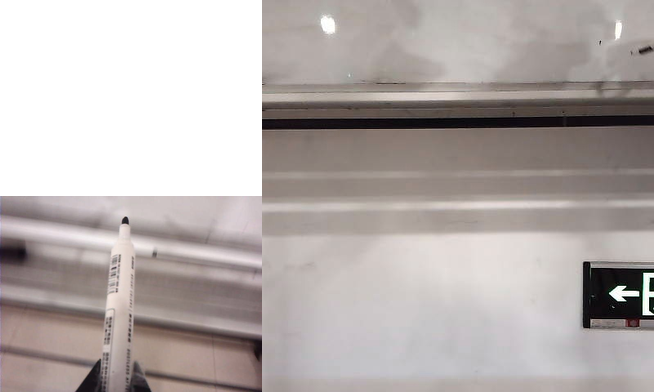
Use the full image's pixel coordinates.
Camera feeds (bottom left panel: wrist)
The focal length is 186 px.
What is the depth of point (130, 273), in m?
0.100
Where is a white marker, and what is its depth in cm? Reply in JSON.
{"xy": [119, 306], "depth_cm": 9.1}
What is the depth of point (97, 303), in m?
0.169
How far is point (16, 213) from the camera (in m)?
0.180
